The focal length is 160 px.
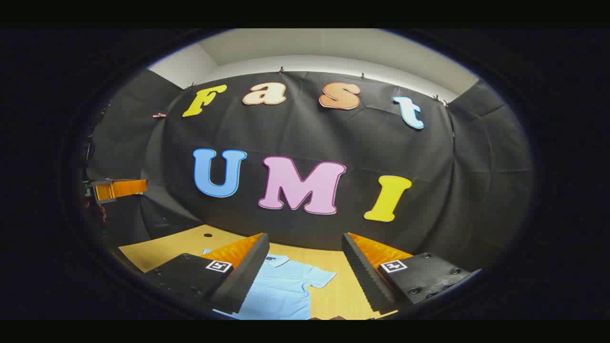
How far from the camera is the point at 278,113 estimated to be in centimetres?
64.7

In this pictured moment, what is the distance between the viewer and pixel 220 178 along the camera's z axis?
0.705m

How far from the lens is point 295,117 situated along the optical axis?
641 mm

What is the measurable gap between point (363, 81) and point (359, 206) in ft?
2.365

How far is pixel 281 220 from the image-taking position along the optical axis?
0.731 meters

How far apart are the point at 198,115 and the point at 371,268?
1009mm

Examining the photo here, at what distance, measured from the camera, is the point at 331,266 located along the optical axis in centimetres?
67.7

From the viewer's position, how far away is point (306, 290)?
17.69 inches

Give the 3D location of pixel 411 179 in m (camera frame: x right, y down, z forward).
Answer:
(0.530, 0.026, 0.627)

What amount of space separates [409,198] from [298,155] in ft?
1.989

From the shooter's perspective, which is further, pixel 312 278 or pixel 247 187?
pixel 247 187

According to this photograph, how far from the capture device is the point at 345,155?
65.0cm

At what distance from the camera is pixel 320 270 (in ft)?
2.026

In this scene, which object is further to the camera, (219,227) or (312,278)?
(219,227)

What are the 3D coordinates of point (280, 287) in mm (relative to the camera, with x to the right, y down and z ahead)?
(-101, 506, 442)

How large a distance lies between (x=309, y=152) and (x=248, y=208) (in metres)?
0.447

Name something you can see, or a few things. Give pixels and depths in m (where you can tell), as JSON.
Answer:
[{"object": "shirt", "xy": [281, 290]}, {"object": "black cloth wall", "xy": [305, 143], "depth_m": 0.654}, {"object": "tabletop", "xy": [162, 247]}]
